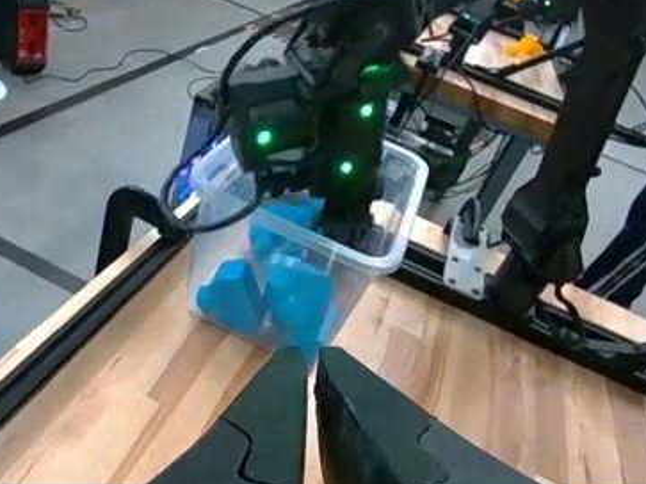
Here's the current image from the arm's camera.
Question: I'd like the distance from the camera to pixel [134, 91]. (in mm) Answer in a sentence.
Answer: The camera sees pixel [134, 91] at a depth of 2913 mm.

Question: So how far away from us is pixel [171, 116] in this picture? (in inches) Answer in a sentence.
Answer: Pixel [171, 116] lies at roughly 111.4 in from the camera.

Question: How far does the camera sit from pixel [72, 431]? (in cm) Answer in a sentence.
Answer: The depth of pixel [72, 431] is 40.4 cm.

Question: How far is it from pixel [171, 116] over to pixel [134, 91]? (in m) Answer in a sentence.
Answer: Pixel [171, 116] and pixel [134, 91] are 0.277 m apart.

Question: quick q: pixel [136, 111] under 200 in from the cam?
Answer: yes

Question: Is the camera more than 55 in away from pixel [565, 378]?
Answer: no

